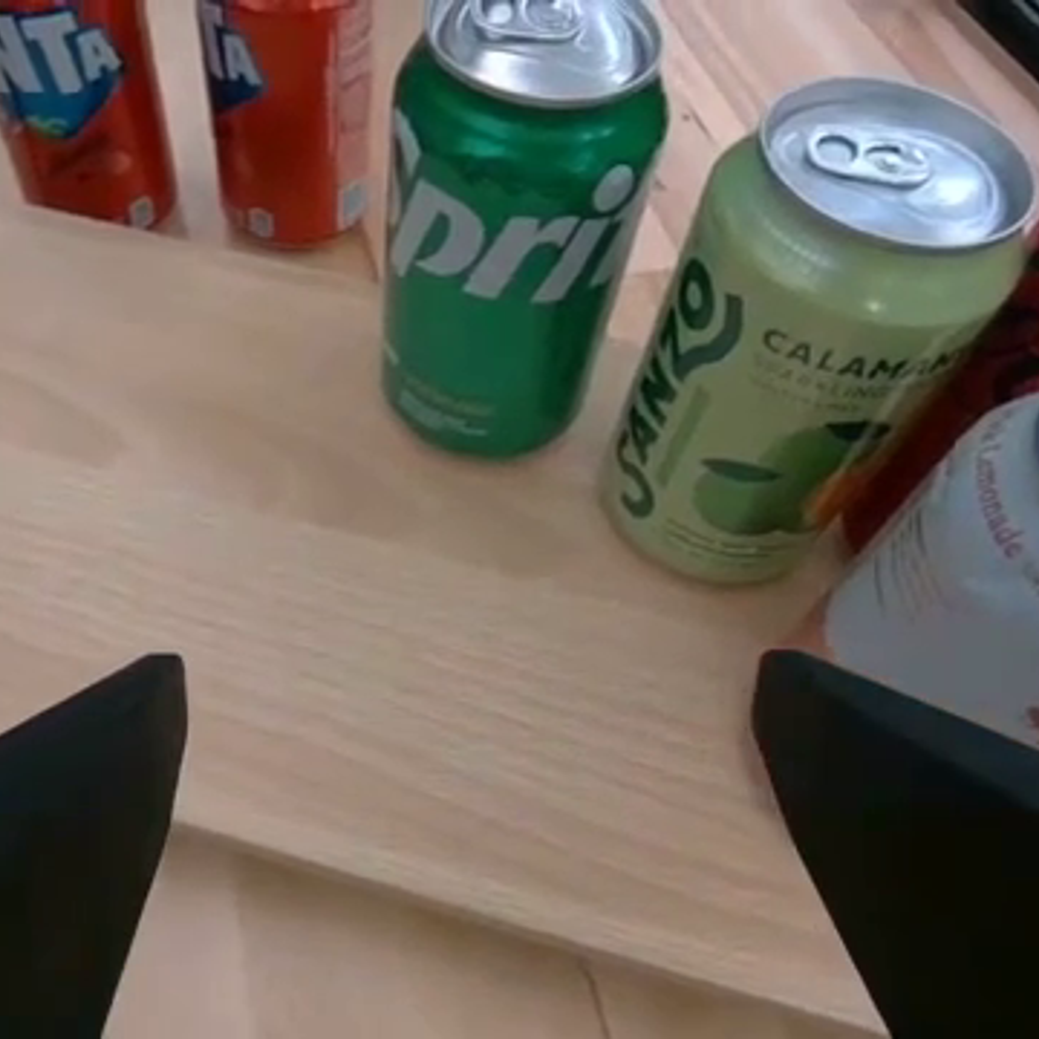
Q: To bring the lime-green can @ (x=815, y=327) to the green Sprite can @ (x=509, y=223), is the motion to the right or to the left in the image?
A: left
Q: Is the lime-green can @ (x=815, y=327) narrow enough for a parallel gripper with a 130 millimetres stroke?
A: yes
